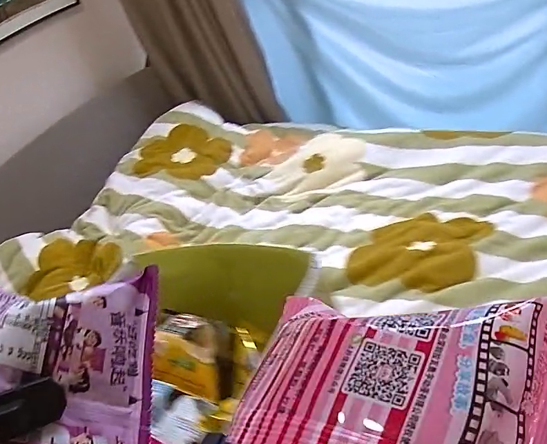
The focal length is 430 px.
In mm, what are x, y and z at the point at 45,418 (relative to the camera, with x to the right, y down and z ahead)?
(-99, 72, 145)

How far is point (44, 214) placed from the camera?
121.2 cm

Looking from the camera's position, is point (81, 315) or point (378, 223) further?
point (378, 223)

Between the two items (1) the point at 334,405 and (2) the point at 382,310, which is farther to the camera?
(2) the point at 382,310

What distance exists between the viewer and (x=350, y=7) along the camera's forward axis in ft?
4.345

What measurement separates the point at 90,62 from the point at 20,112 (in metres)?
0.335

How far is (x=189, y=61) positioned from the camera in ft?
5.013

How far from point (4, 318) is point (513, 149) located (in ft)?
3.515

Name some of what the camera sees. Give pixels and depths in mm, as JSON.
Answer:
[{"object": "blue cloth", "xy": [438, 34], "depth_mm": 1226}, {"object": "floral striped quilt", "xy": [494, 220], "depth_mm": 769}]

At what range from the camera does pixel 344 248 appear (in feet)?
2.797

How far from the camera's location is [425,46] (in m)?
1.274

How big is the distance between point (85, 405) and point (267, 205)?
37.88 inches

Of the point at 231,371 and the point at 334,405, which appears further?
the point at 231,371

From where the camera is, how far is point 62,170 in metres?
1.284

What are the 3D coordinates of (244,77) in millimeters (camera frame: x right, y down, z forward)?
(-126, -550, 1543)

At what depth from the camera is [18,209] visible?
1163 mm

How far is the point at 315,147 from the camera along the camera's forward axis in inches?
46.87
